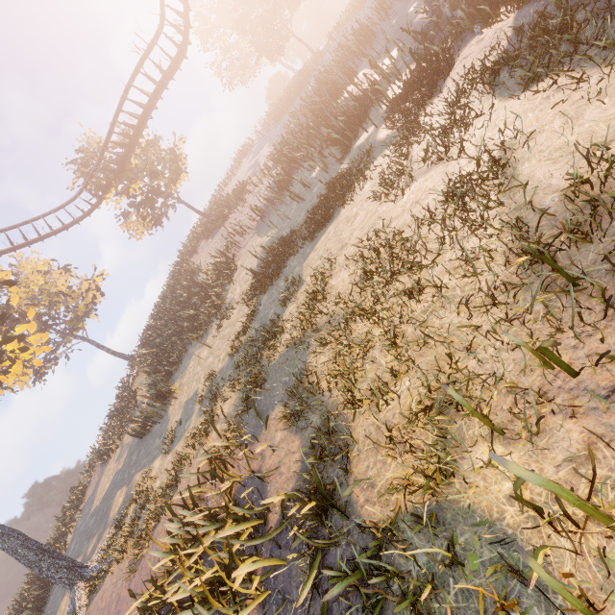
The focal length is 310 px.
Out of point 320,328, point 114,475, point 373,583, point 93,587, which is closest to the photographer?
point 373,583

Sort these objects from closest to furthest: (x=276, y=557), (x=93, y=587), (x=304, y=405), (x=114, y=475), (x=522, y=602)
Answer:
(x=522, y=602), (x=276, y=557), (x=304, y=405), (x=93, y=587), (x=114, y=475)

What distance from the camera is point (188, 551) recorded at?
19.4ft

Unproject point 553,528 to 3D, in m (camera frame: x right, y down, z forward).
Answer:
(1.82, 1.64, 2.28)

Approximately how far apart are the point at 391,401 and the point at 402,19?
19.2 m

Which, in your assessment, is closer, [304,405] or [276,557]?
[276,557]

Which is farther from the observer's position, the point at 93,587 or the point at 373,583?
the point at 93,587

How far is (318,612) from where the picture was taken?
362 centimetres

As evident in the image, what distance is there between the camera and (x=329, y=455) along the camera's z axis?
4.59m

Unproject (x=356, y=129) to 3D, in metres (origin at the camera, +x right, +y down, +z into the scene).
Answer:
(2.04, -7.36, 12.70)

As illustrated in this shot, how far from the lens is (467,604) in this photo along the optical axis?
2.55 meters

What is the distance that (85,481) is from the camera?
72.8ft

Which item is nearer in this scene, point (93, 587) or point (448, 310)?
point (448, 310)

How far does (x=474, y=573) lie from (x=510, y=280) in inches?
114

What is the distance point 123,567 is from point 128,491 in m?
4.89

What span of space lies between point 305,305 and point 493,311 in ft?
16.6

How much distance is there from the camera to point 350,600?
11.1 feet

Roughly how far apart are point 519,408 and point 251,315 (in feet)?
33.7

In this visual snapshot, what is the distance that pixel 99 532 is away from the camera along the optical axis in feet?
47.4

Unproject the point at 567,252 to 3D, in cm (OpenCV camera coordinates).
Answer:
(261, -56, 309)

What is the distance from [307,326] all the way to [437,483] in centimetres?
496

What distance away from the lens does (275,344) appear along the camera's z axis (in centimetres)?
913

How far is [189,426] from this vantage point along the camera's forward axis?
11727 mm
